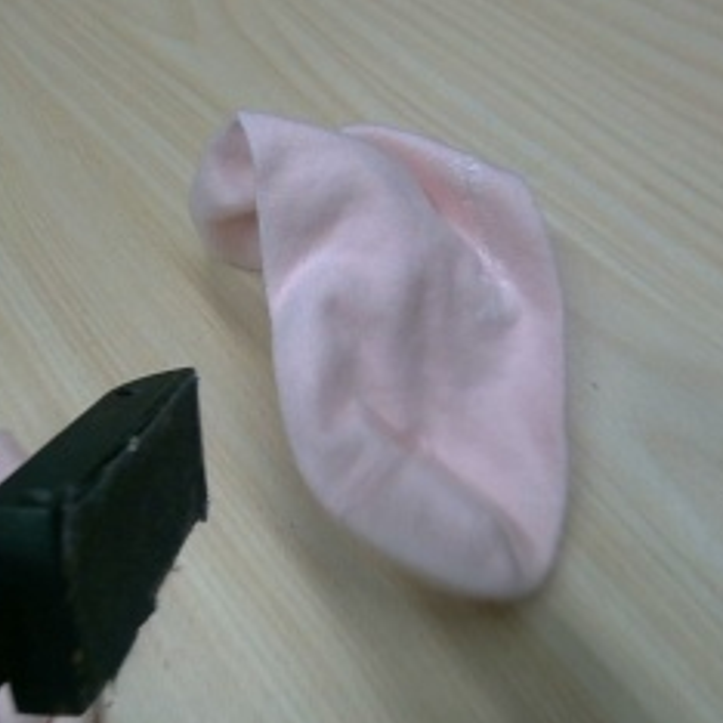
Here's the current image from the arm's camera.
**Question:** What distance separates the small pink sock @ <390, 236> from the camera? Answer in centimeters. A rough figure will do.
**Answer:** The camera is 15 centimeters from the small pink sock @ <390, 236>.

